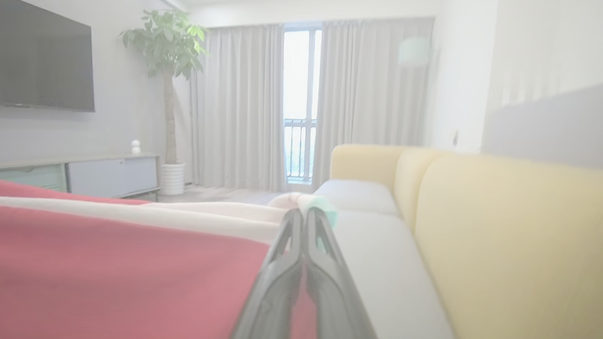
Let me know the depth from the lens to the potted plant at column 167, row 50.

Around 3.10 m.

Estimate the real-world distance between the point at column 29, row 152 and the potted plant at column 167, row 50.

roughly 1.59 m

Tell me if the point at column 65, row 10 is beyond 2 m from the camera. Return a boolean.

true

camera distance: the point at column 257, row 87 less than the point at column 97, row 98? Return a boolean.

false

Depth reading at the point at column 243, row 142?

The depth is 3.92 m.

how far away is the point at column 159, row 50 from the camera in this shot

The camera is 3.05 m from the point at column 159, row 50.

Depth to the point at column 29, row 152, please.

2.13 m, roughly.

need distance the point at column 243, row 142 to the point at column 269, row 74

Looks like 0.91 m.

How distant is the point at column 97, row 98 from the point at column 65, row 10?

My estimate is 0.71 m.

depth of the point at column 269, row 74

It's about 3.79 m away.

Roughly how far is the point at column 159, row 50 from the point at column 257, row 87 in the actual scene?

Around 1.19 m, point to point.

